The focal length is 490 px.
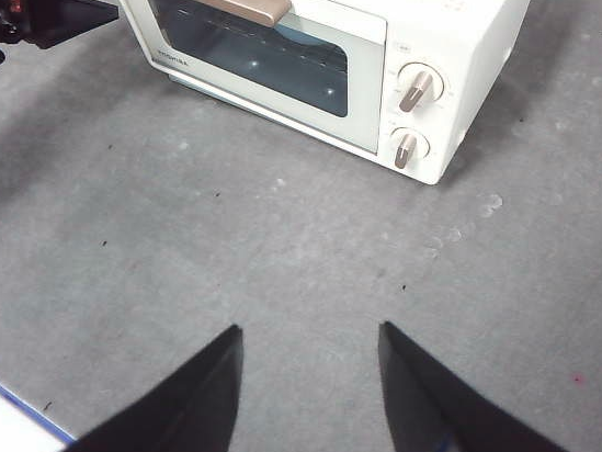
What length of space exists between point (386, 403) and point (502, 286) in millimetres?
378

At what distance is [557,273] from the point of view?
45.4 centimetres

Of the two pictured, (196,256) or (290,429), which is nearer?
(290,429)

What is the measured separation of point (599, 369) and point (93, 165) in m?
0.533

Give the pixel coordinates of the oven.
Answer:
[466, 91]

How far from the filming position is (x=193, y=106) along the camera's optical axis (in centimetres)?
58.4

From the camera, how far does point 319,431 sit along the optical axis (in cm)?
40.6

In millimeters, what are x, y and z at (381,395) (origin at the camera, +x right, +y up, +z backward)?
(67, -142, -415)

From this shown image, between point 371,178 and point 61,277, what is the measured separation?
32.5 cm

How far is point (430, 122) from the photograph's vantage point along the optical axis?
404mm

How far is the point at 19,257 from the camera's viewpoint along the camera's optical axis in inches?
19.90

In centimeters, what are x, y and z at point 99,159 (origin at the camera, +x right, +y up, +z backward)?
(-22.5, 7.4, -55.6)

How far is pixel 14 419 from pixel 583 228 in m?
0.544

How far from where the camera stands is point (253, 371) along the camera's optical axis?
1.420 feet

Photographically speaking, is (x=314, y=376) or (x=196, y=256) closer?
(x=314, y=376)

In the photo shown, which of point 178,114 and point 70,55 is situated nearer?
point 178,114

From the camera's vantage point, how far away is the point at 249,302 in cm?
46.4

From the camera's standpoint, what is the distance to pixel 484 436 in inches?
2.88
